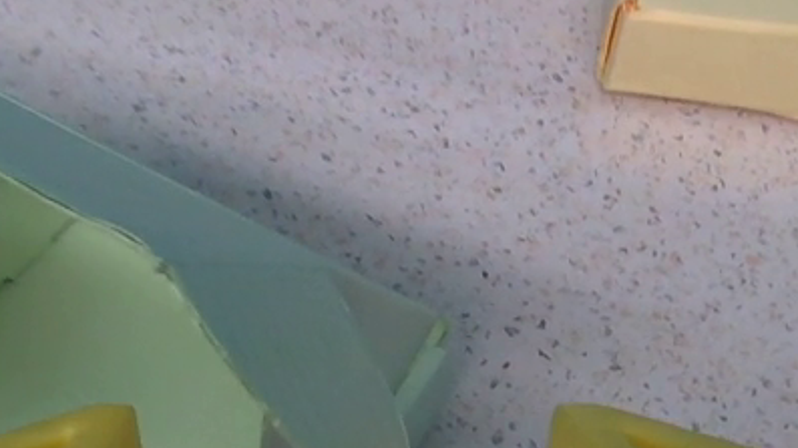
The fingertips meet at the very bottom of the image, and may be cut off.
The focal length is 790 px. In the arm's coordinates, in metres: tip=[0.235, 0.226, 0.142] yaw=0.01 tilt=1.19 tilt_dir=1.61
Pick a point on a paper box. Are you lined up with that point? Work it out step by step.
Paper box: pixel (27, 370)
Spot straight below the gripper: below the image
Gap right in the image: about -0.108 m
Gap up in the image: about 0.077 m
Image right, in the arm's axes = (cos(yaw), sin(yaw)) = (cos(0.01), sin(0.01)) = (1.000, 0.010)
Image up, in the arm's axes = (-sin(yaw), cos(yaw)) = (-0.010, 1.000)
Move = gap right * image right + gap up * image up = -0.108 * (1.000, 0.010) + 0.077 * (-0.010, 1.000) = (-0.109, 0.076) m
New position = tip + move = (0.235, 0.226) + (-0.109, 0.076) = (0.126, 0.302) m
Distance to move = sqrt((-0.109)^2 + 0.076^2) = 0.133 m
Lined up (within 0.02 m)? 0.133 >= 0.02, so no
